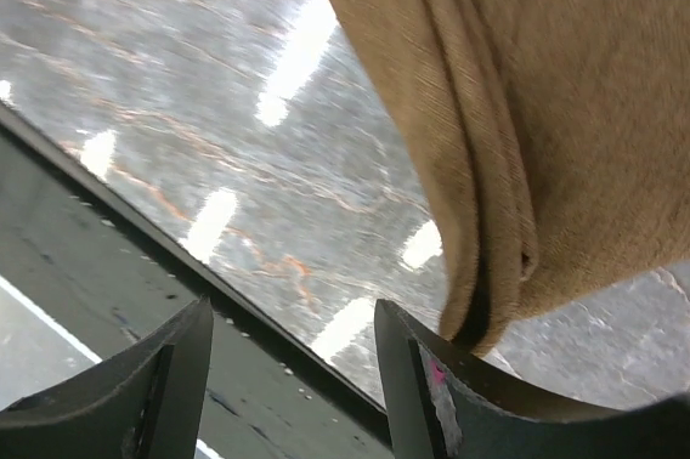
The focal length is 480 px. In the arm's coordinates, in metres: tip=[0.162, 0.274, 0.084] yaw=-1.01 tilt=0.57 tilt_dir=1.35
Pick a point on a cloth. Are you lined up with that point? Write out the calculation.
Cloth: pixel (529, 71)
Going straight down, the gripper lands at: (362, 221)
Gap right in the image ≈ 0.055 m
Gap up in the image ≈ 0.066 m
Image right, in the arm's axes = (cos(yaw), sin(yaw)) = (cos(-1.01), sin(-1.01)) = (0.532, -0.847)
Image up, in the arm's axes = (-sin(yaw), cos(yaw)) = (0.847, 0.532)
Move = gap right × image right + gap up × image up = 0.055 × (0.532, -0.847) + 0.066 × (0.847, 0.532) = (0.085, -0.011) m
Goal = tip + move = (0.162, 0.274) + (0.085, -0.011) = (0.247, 0.263) m
Length of the move = √(0.085² + (-0.011)²) = 0.086 m
Lined up (within 0.02 m)? 0.086 ≥ 0.02, so no
